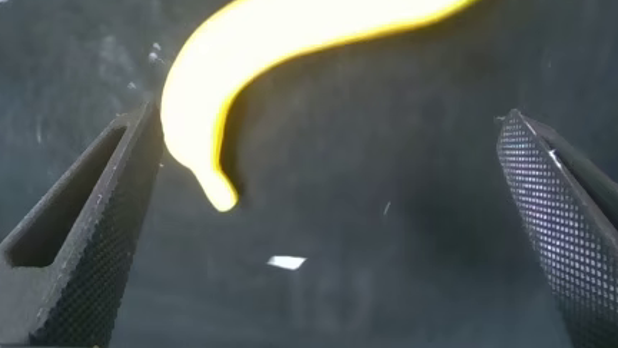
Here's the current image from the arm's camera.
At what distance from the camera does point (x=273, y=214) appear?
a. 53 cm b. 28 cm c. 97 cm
b. 28 cm
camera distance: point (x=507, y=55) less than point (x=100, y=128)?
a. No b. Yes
b. Yes
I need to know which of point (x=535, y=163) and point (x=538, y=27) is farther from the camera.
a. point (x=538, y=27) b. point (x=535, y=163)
a. point (x=538, y=27)
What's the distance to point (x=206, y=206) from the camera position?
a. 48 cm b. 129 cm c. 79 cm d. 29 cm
d. 29 cm
